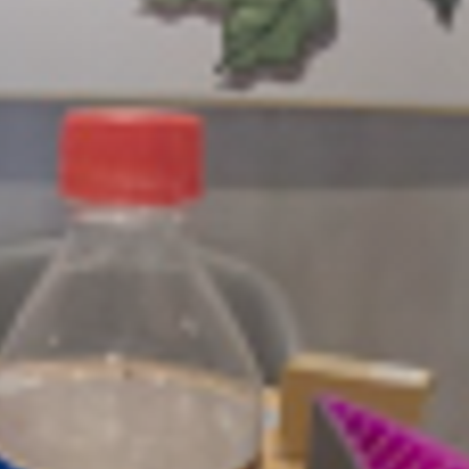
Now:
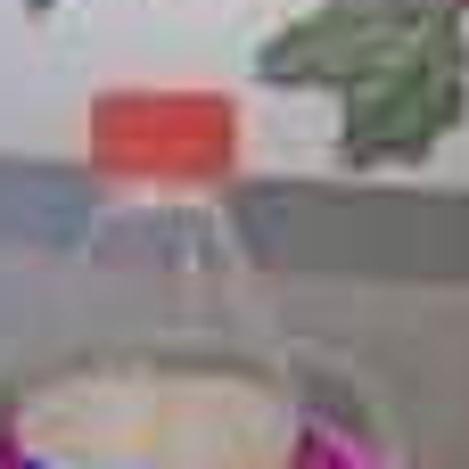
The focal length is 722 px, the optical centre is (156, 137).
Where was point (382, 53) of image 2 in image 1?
out of view
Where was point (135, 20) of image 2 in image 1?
out of view
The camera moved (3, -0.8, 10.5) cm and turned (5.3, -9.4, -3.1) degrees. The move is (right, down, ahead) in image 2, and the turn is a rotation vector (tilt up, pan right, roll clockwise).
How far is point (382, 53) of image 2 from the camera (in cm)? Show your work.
Same point in image 1: out of view, so can't triangulate
Estimated depth ≈ 119.8 cm
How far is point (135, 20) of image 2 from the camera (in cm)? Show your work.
Same point in image 1: out of view, so can't triangulate
Estimated depth ≈ 127.2 cm
